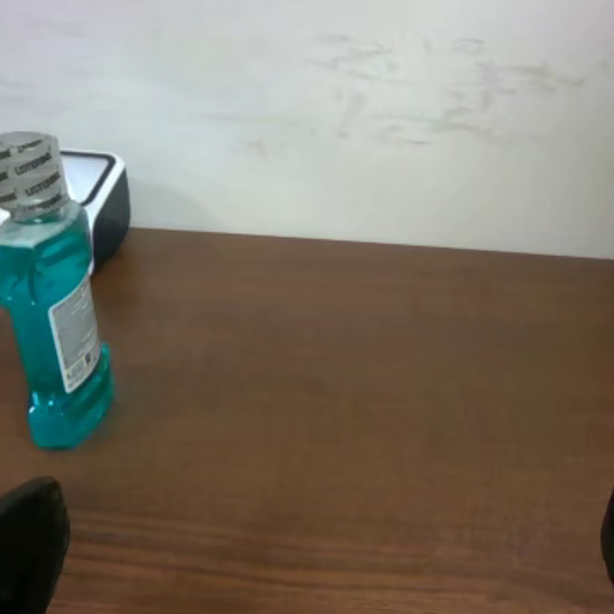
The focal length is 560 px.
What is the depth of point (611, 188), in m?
0.60
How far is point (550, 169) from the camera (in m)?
0.59
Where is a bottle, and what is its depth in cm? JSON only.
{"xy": [40, 254], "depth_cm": 27.1}
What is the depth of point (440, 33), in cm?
53.1
